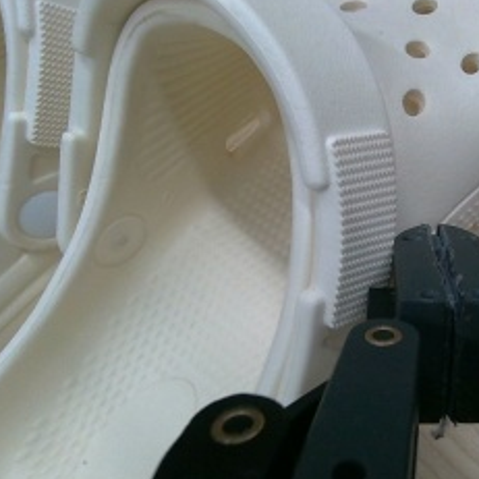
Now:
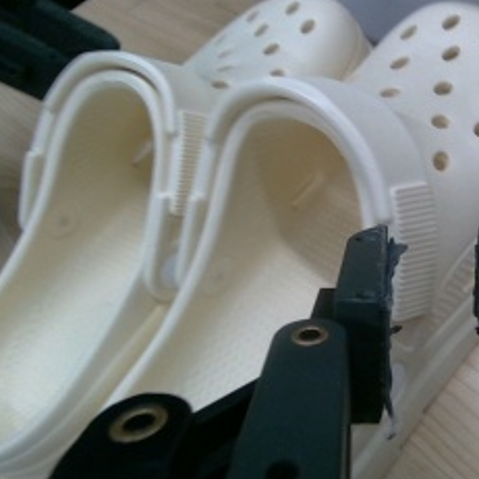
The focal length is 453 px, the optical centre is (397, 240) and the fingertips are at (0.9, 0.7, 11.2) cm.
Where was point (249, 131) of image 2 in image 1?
[144, 40]
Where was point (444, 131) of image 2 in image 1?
[422, 63]
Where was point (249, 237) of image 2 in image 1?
[164, 191]
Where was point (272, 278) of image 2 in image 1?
[198, 244]
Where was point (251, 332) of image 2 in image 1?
[168, 311]
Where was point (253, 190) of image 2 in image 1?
[164, 128]
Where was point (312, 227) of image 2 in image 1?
[253, 180]
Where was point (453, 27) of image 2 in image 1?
out of view
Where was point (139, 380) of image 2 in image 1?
[14, 364]
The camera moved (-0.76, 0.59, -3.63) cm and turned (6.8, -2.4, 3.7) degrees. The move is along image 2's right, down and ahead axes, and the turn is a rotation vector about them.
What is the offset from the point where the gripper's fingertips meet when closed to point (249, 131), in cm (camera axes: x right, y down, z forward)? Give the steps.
Same point in image 1: (144, 40)
Lens distortion: small
Without the rotation = (144, 40) rotated by (-6.8, 2.4, -3.7) degrees = (168, 120)
Parallax in x = 168 − 249 = -81 px
Pixels from centre = 168 − 397 = -229 px
Depth = (focal length × move right − pixels from centre × move ahead) ÷ parallax = (453 × (-0.76) − (-229) × (-3.63)) ÷ (-81) = (-344.28 − 831.27) ÷ (-81) = -1175.55 ÷ (-81) = 14.5 cm
Right of the camera = (x − centre x) × depth ÷ focal length = (249 − 397) × 14.5 ÷ 453 = -4.7 cm
Down from the camera = (y − centre y) × depth ÷ focal length = (131 − 240) × 14.5 ÷ 453 = -3.5 cm
From the fingertips = (right, down, depth) − fingertips = (-4.7, -3.5, 14.5) − (0.9, 0.7, 11.2) = (-5.6, -4.2, 3.3) cm
Would closing now pinch that exact spot? no
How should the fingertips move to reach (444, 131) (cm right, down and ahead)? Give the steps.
Same point in image 1: (422, 63)
Lens distortion: small
Without the rotation = (422, 63) rotated by (-6.8, 2.4, -3.7) degrees = (430, 120)
Parallax in x = 430 − 444 = -14 px
Pixels from centre = 430 − 397 = 33 px
Depth = (focal length × move right − pixels from centre × move ahead) ÷ parallax = (453 × (-0.76) − 33 × (-3.63)) ÷ (-14) = (-344.28 − (-119.79)) ÷ (-14) = -224.49 ÷ (-14) = 16.0 cm
Right of the camera = (x − centre x) × depth ÷ focal length = (444 − 397) × 16.0 ÷ 453 = 1.7 cm
Down from the camera = (y − centre y) × depth ÷ focal length = (131 − 240) × 16.0 ÷ 453 = -3.8 cm
From the fingertips = (right, down, depth) − fingertips = (1.7, -3.8, 16.0) − (0.9, 0.7, 11.2) = (0.8, -4.5, 4.8) cm
Would closing now pinch that exact spot? no
